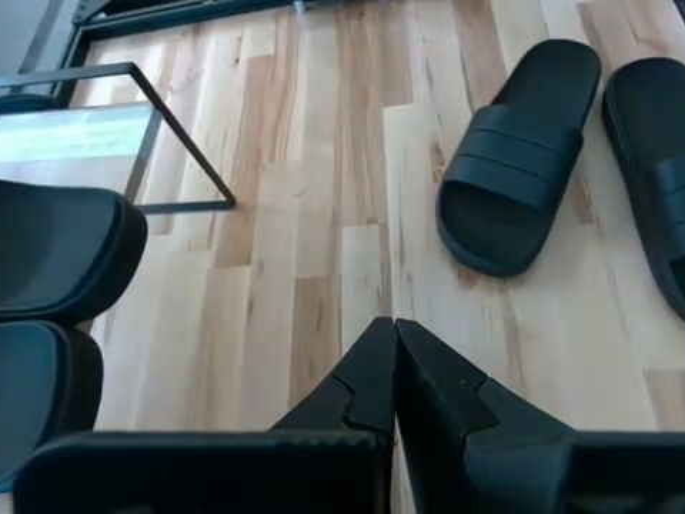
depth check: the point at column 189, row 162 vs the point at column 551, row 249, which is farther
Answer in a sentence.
Comparing the point at column 189, row 162 with the point at column 551, row 249, the object at greater depth is the point at column 189, row 162.
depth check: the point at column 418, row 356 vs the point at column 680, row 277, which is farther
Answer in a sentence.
Comparing the point at column 418, row 356 with the point at column 680, row 277, the object at greater depth is the point at column 680, row 277.
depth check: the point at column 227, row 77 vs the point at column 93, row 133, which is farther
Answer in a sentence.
Comparing the point at column 227, row 77 with the point at column 93, row 133, the object at greater depth is the point at column 227, row 77.
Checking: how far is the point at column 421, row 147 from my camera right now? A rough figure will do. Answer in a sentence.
The photo places the point at column 421, row 147 at a depth of 18in.
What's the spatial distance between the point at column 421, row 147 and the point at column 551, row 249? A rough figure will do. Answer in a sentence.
Measured in 3D, the distance from the point at column 421, row 147 to the point at column 551, row 249 is 6in.
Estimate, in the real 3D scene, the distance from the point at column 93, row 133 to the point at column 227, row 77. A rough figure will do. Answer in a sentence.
The Euclidean distance from the point at column 93, row 133 to the point at column 227, row 77 measures 10in.
